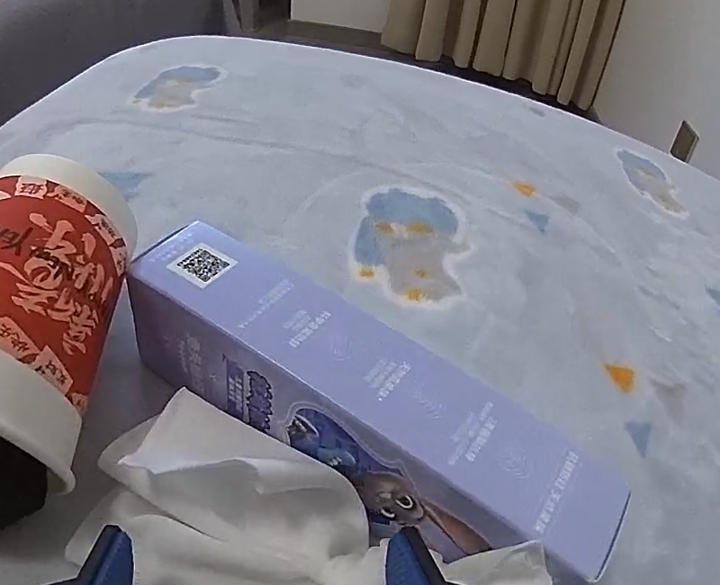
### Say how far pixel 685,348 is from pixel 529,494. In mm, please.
172mm

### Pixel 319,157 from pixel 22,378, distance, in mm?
219mm

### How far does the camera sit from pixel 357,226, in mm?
253mm

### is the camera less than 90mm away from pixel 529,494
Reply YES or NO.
NO

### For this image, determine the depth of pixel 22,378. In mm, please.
103mm

